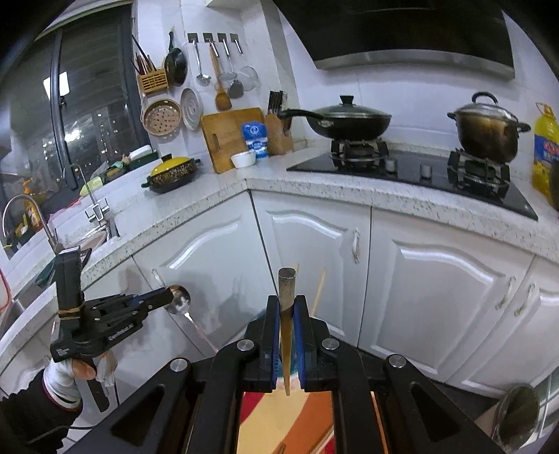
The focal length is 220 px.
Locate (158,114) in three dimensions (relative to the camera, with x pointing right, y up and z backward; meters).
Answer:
(-0.637, 0.692, -0.824)

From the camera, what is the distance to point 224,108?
2.814 feet

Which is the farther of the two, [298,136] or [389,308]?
[298,136]

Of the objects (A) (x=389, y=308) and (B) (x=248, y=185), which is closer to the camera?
(A) (x=389, y=308)

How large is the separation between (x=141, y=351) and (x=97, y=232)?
0.497 meters

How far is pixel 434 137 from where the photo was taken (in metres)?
0.655

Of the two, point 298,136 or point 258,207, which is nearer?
point 258,207

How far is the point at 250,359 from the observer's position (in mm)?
73

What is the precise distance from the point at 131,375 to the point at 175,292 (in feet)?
2.180

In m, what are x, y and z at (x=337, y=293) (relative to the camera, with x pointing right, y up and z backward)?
(0.201, -0.164, -0.743)

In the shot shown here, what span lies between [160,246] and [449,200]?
0.749m

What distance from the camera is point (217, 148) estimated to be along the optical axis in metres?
0.847

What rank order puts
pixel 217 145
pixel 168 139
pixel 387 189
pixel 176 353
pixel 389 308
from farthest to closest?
pixel 168 139
pixel 217 145
pixel 176 353
pixel 389 308
pixel 387 189

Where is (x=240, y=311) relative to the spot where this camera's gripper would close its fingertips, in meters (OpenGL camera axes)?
(-0.179, -0.242, -0.776)

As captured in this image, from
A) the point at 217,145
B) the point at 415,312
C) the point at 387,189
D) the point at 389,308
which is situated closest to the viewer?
the point at 387,189

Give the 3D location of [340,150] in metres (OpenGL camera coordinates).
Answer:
(0.230, 0.382, -0.763)

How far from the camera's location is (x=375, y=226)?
19.75 inches

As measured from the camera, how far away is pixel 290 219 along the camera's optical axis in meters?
0.705

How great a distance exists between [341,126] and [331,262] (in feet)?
1.450

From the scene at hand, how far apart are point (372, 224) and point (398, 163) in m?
0.251

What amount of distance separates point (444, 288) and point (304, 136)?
40.50 inches

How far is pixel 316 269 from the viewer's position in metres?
0.756

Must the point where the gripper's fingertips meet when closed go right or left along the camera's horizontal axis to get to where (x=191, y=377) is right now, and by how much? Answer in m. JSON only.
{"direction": "left", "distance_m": 0.033}

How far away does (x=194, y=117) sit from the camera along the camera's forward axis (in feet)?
2.708

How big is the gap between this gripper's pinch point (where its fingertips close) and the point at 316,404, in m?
0.323

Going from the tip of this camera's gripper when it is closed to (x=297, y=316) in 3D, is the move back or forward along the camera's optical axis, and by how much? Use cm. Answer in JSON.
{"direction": "back", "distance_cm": 2.9}

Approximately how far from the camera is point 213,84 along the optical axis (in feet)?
2.511
